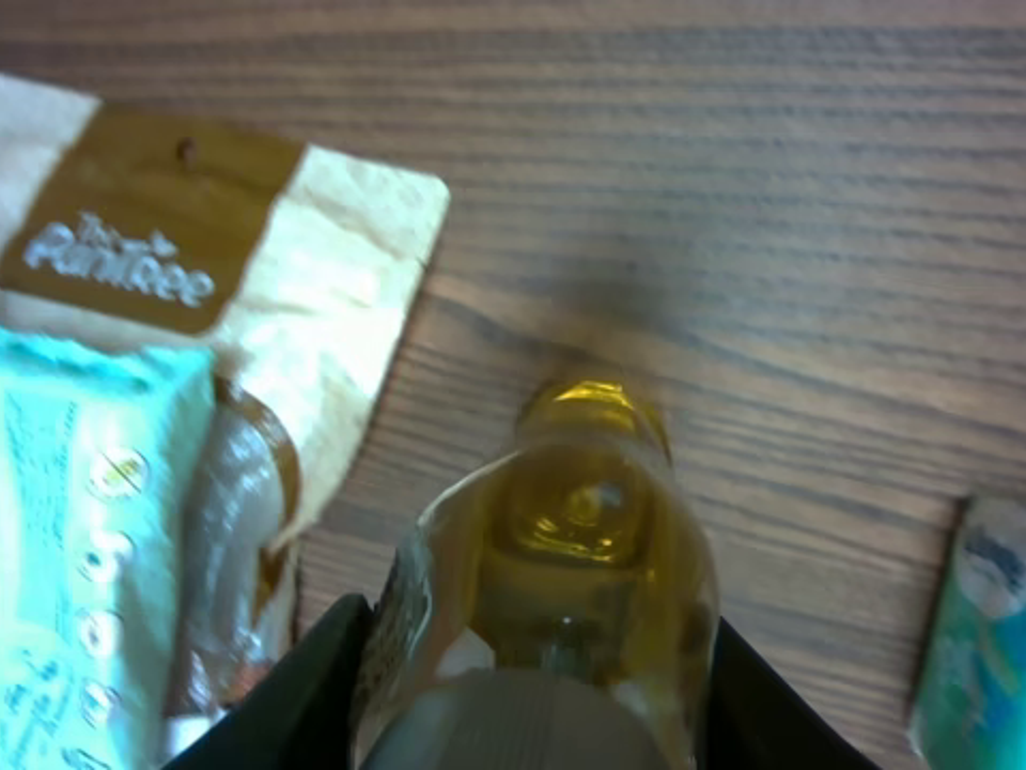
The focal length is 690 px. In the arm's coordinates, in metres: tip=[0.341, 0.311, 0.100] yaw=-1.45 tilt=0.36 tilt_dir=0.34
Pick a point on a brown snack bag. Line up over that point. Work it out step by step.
Brown snack bag: at (135, 227)
Going straight down, the gripper lands at: (577, 472)
Gap right in the image ≈ -0.122 m
Gap up in the image ≈ 0.070 m
Image right, in the arm's axes = (cos(yaw), sin(yaw)) = (cos(-1.45), sin(-1.45)) = (0.121, -0.993)
Image up, in the arm's axes = (-sin(yaw), cos(yaw)) = (0.993, 0.121)
Move = gap right × image right + gap up × image up = -0.122 × (0.121, -0.993) + 0.070 × (0.993, 0.121) = (0.055, 0.130) m
New position = tip + move = (0.341, 0.311) + (0.055, 0.130) = (0.396, 0.441) m
Length of the move = √(0.055² + 0.130²) = 0.141 m
Lined up to begin with (within 0.02 m)? 0.141 ≥ 0.02, so no
